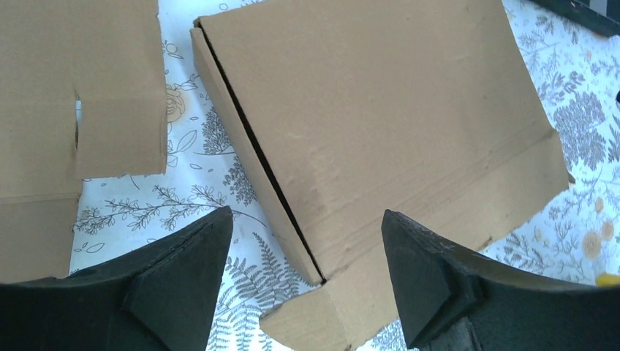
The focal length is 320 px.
[request] Distance of the spot at pixel [534, 220] from camera < 8.7 in? Yes or no?
[reply] no
[request] How far from the camera would you say the spot at pixel [301, 274] is?
[reply] It's about 8.8 in away.
[request] Could you work out the distance between the spot at pixel [292, 115] and the spot at pixel [442, 325]?
[reply] They're about 6.0 in apart.
[request] Next, the distance between the spot at pixel [534, 220] and the spot at pixel [515, 98].
[reply] Roughly 7.0 in.
